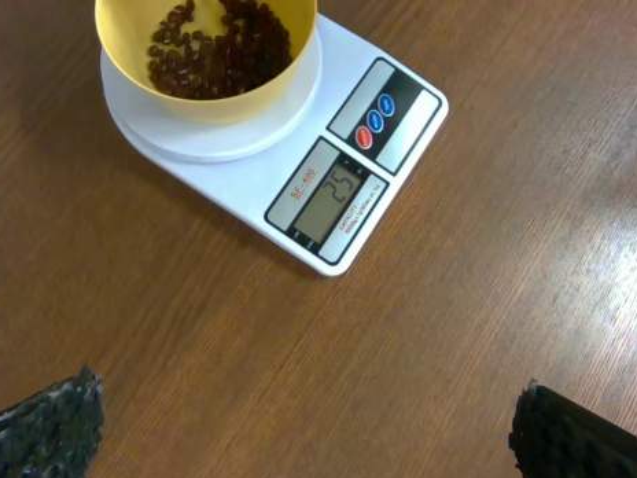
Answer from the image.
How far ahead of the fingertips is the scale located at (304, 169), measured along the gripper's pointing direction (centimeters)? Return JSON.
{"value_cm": 20.9}
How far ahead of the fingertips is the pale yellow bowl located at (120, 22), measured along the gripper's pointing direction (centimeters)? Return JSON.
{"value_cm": 20.7}
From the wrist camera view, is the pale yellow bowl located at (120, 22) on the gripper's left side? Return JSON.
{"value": true}
